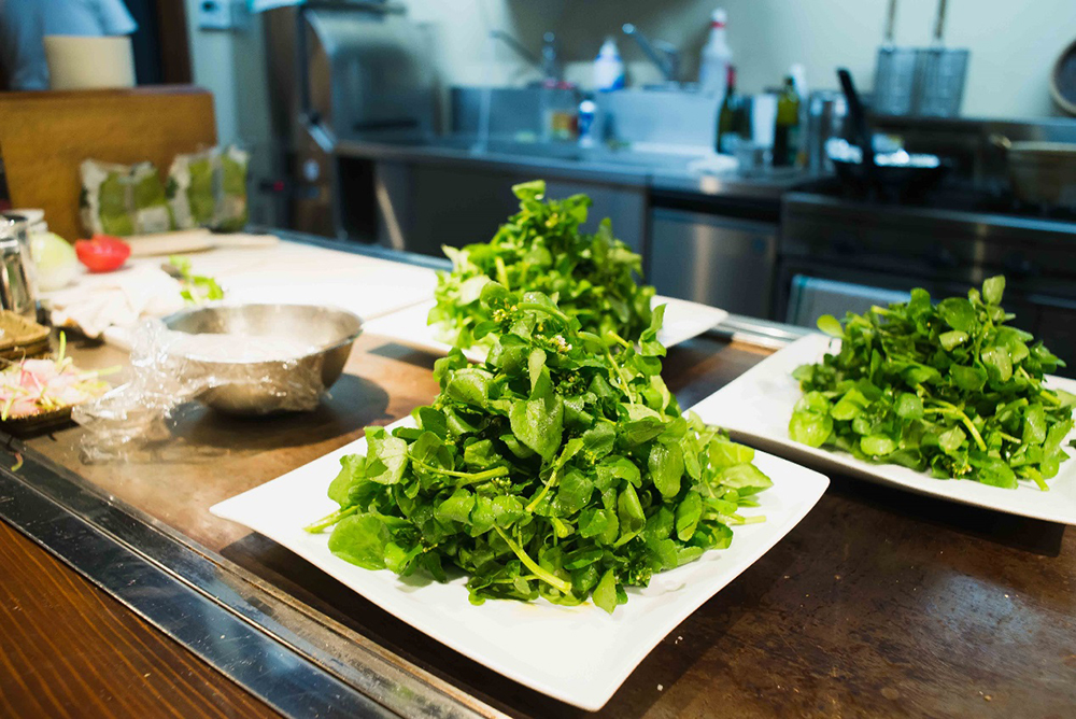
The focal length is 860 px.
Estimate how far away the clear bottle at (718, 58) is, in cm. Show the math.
Endpoints: (724, 10), (704, 93)
Actual size ~ 36.4 cm
Apparent size = sqrt((724 - 704)**2 + (93 - 10)**2) = 85 px
Depth = focal length * actual size / apparent size = 860 * 36.4 / 85 = 368.3 cm
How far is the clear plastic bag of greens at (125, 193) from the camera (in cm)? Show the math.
Endpoints: (80, 197), (166, 198)
Actual size ~ 20.2 cm
Apparent size = sqrt((166 - 80)**2 + (198 - 197)**2) = 86 px
Depth = focal length * actual size / apparent size = 860 * 20.2 / 86 = 202.0 cm
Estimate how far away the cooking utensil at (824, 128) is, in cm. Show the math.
Endpoints: (828, 90), (824, 176)
Actual size ~ 32.9 cm
Apparent size = sqrt((828 - 824)**2 + (176 - 90)**2) = 86 px
Depth = focal length * actual size / apparent size = 860 * 32.9 / 86 = 329.0 cm
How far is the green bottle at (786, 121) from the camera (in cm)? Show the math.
Endpoints: (792, 76), (784, 166)
Actual size ~ 34.7 cm
Apparent size = sqrt((792 - 784)**2 + (166 - 76)**2) = 90 px
Depth = focal length * actual size / apparent size = 860 * 34.7 / 90 = 331.6 cm
